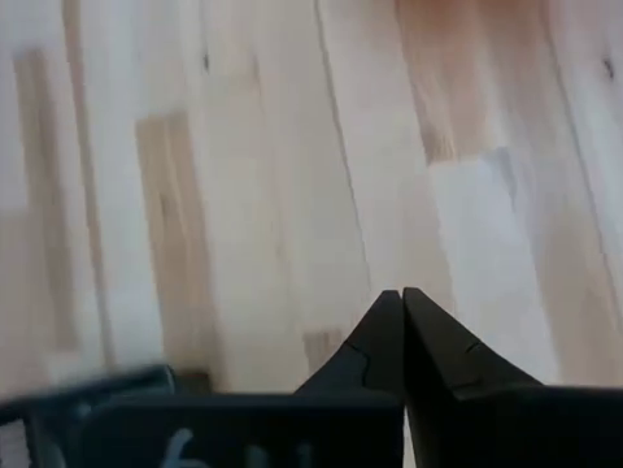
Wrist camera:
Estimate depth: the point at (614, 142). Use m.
0.199 m

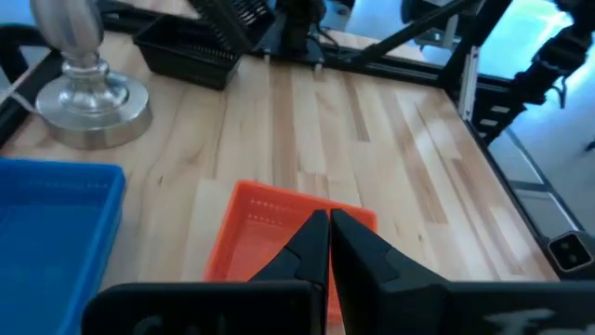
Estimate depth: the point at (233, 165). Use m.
0.420 m

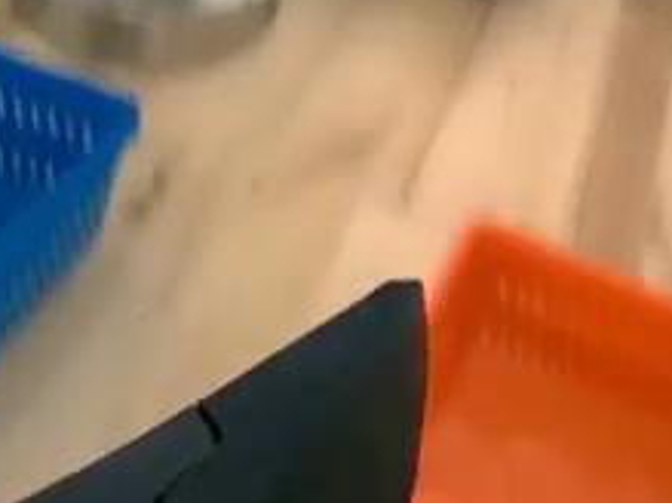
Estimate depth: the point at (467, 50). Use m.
0.542 m

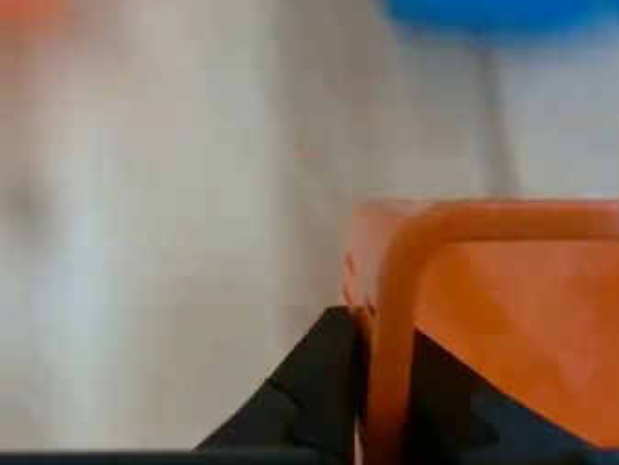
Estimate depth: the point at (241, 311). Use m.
0.247 m

